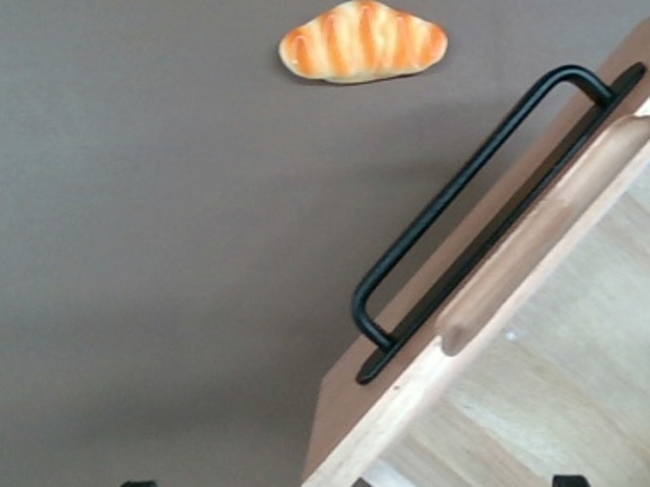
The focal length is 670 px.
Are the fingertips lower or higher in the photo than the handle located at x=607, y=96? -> Lower.
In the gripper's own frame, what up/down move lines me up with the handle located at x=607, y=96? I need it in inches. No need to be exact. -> Up: 4 inches.
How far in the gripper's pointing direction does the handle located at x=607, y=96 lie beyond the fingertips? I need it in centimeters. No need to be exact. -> Approximately 14 centimeters.
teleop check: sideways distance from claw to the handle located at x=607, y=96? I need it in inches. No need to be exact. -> Right: 4 inches.
